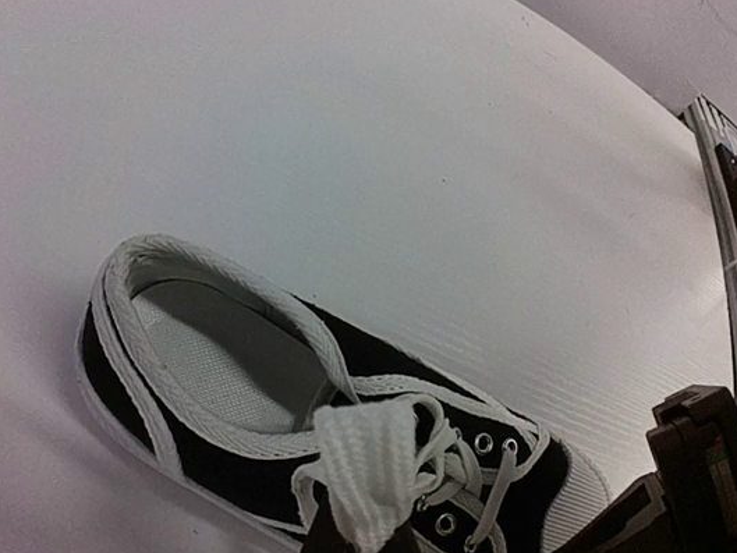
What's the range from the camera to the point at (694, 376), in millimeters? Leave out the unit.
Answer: 306
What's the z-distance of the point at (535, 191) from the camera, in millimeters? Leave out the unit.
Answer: 327
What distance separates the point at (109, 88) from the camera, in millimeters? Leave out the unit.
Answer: 242
